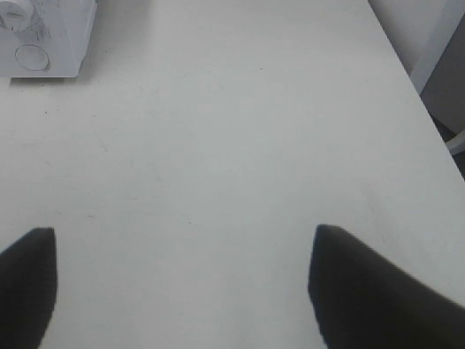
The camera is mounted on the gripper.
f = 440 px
1. pointing at the microwave oven: required horizontal and vertical move
Measure in cm. Positive means right and down.
(-15.2, -4.1)
2. Which direction and how far sideways to align the fingertips with the round button at pixel (31, 58), in cm? Use signs: + is right.
-16.2
3. Depth reading at the round button at pixel (31, 58), in cm?
49.7
